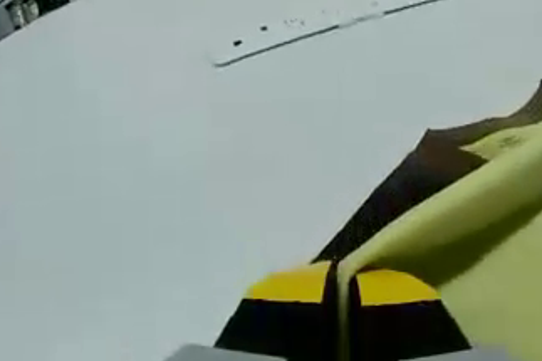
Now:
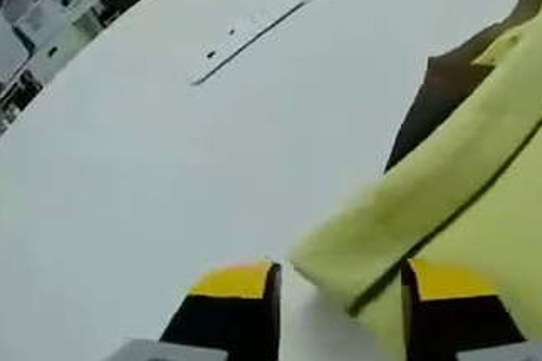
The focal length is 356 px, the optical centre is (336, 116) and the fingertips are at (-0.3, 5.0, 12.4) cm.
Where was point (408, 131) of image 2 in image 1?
[383, 191]
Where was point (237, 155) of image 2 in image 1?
[230, 150]
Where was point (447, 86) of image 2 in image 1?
[429, 163]
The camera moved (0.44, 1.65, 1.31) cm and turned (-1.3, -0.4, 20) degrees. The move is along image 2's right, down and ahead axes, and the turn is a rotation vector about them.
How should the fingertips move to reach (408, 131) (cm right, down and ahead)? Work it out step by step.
In image 1: (383, 191)
Lens distortion: small
Corrected for the turn = (383, 191) rotated by (1.3, 0.4, -20) degrees = (407, 162)
Shift in y = 162 - 131 = 31 px
Pixels from centre = 162 - 116 = 46 px
Depth = (focal length × move down - pixels from centre × move ahead) / shift = (356 × 1.65 - 46 × 1.31) / 31 = (587.4 - 60.26) / 31 = 527.14 / 31 = 17.0 cm
Right of the camera = (x - centre x) × depth / focal length = (408 - 336) × 17.0 / 356 = 3.4 cm
Down from the camera = (y - centre y) × depth / focal length = (131 - 116) × 17.0 / 356 = 0.7 cm
From the fingertips = (right, down, depth) - fingertips = (3.4, 0.7, 17.0) - (-0.3, 5.0, 12.4) = (3.7, -4.3, 4.6) cm
Between the fingers? no
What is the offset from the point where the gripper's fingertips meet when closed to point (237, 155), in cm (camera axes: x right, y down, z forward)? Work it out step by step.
In image 1: (230, 150)
Lens distortion: too large to triangulate
Depth ≈ 20.4 cm
Right of the camera ≈ -5.9 cm
Down from the camera ≈ 2.3 cm
From the fingertips = (right, down, depth) - fingertips = (-5.9, 2.3, 20.4) - (-0.3, 5.0, 12.4) = (-5.6, -2.7, 8.0) cm
Between the fingers? no
